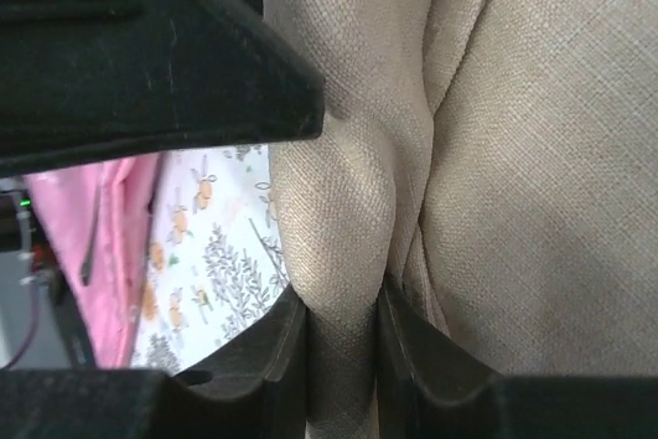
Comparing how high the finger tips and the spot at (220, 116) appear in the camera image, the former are lower.
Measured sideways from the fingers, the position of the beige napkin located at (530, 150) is 44 millimeters right.
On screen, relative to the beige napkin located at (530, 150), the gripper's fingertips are lower.
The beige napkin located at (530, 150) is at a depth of 115 millimeters.
